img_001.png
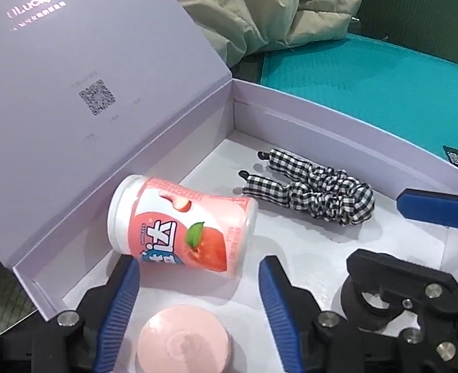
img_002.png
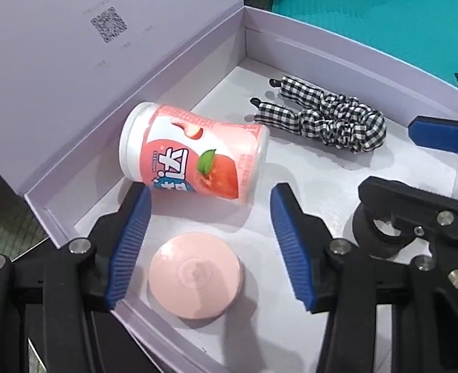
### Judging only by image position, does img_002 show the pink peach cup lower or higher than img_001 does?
higher

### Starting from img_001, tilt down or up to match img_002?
down

